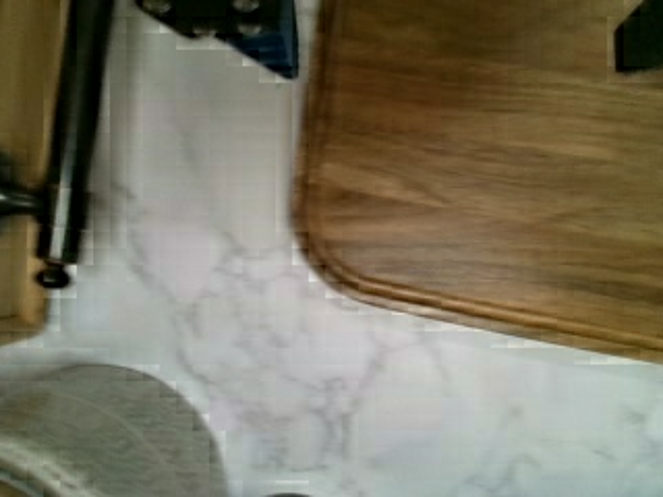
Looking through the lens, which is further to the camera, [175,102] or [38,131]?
[175,102]

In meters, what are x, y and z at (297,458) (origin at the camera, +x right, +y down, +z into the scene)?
(-0.021, 0.127, 0.389)

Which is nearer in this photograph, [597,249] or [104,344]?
[597,249]

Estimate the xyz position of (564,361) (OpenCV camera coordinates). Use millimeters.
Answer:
(136, 66, 376)

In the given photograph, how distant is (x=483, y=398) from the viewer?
0.381m

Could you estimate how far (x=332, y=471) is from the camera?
0.388 m

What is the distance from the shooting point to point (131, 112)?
0.392 metres

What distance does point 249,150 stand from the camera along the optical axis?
0.387 m

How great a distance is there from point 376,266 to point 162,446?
15.1cm

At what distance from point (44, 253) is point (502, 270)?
0.793 ft

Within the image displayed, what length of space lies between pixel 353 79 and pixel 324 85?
17 millimetres

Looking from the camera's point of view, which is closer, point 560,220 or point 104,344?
point 560,220

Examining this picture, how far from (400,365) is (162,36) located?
247 millimetres

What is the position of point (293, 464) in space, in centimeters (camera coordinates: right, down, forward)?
(-2.3, 13.1, 38.9)

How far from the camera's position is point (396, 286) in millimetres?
369

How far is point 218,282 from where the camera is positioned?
390mm

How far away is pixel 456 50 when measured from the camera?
0.366 metres

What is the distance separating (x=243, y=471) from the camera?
1.281 ft

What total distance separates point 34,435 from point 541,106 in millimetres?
308

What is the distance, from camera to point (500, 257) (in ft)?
1.200
